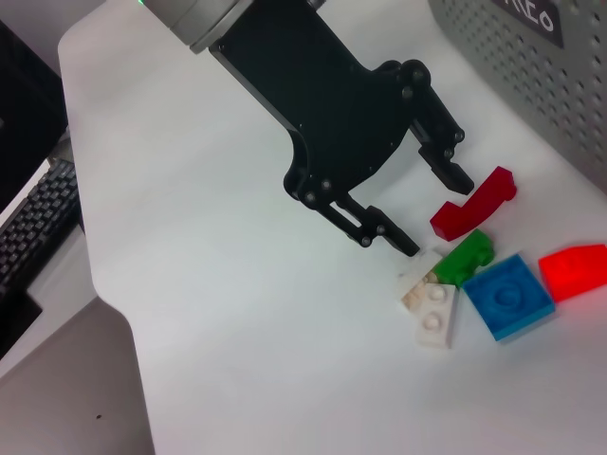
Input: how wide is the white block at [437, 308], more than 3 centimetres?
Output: No
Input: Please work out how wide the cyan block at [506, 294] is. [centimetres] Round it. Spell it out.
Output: Three centimetres
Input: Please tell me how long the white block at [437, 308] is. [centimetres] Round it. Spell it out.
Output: Three centimetres
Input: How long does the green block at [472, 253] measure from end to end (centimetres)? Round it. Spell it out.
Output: Three centimetres
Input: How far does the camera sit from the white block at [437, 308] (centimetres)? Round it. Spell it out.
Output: Thirty centimetres
